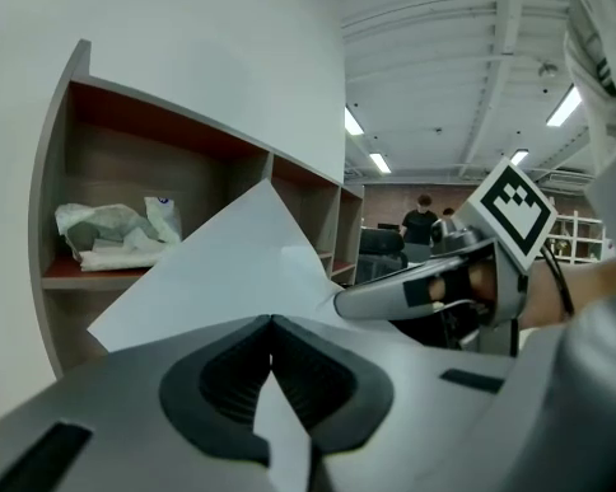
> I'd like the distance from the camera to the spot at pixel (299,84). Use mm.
546 mm
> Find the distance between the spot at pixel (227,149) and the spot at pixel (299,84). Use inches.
19.2 in
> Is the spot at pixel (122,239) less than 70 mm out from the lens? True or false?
false
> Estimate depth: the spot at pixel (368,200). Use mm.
5410 mm
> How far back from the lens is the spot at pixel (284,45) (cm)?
44.7 cm
